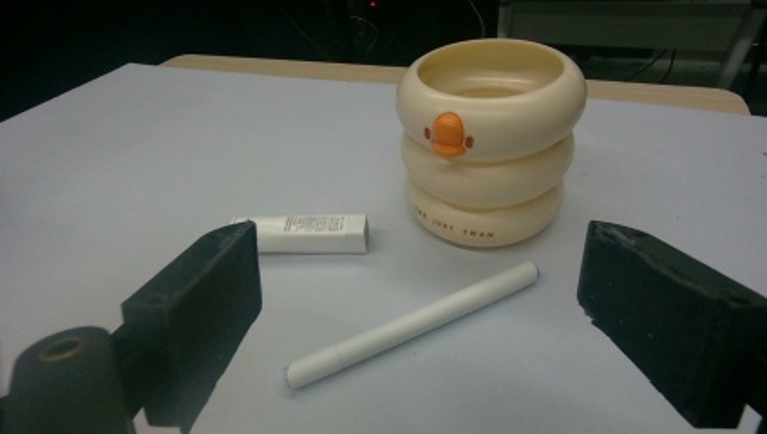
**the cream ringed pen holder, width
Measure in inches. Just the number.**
4

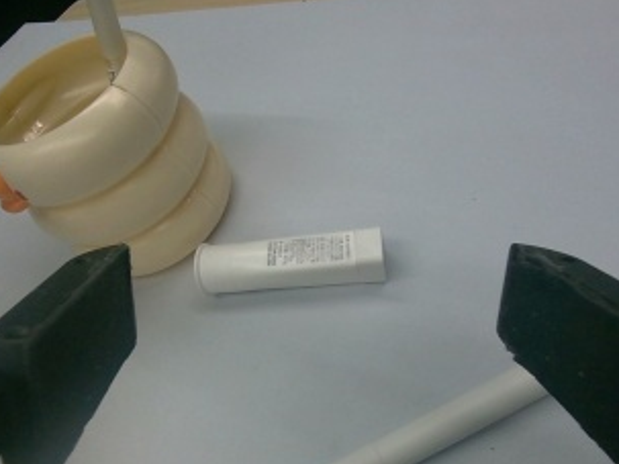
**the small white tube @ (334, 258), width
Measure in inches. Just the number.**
1

